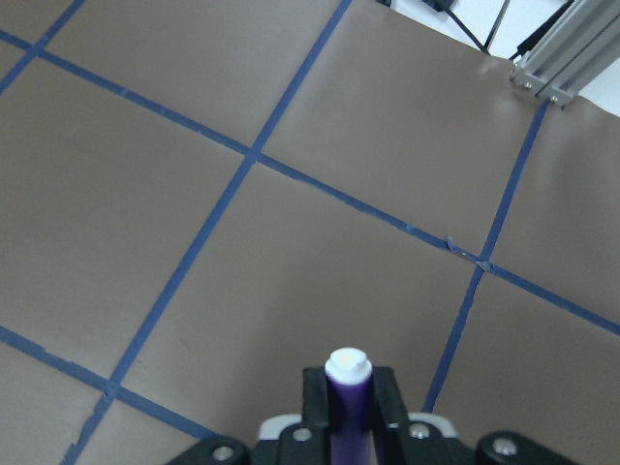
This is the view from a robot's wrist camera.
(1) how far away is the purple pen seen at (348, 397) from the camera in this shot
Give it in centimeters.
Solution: Approximately 13.4 centimetres.
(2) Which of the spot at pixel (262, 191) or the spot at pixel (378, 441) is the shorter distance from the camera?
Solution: The spot at pixel (378, 441).
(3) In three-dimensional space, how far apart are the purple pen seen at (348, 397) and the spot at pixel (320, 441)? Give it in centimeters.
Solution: Approximately 2.7 centimetres.
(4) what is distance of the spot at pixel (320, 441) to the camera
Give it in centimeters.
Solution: Approximately 10.9 centimetres.
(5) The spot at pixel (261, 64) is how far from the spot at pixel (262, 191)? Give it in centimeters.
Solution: Approximately 14.1 centimetres.
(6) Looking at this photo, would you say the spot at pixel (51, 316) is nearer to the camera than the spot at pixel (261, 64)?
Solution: Yes.
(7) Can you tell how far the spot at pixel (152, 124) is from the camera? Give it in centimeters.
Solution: Approximately 43.0 centimetres.
